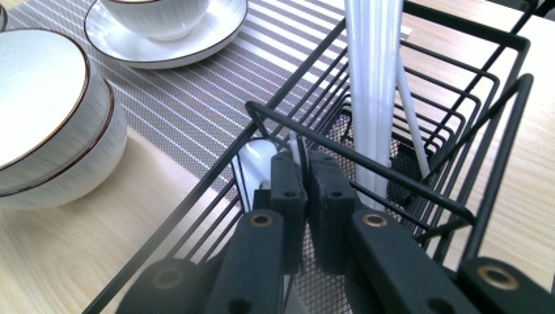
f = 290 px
Measured in 3D, the distance from the long white utensil at (373, 84) to the point at (487, 241) is 166 millimetres.
Measured from the camera, the long white utensil at (373, 84) is 143 millimetres away.
Seen from the camera, the point at (372, 55) lies at a depth of 138 millimetres.
Measured from the camera, the point at (187, 242) is 216 millimetres away.
The point at (24, 177) is at a depth of 161 millimetres.
Measured point to point, the point at (187, 242) and the point at (542, 149) are 319 millimetres apart.
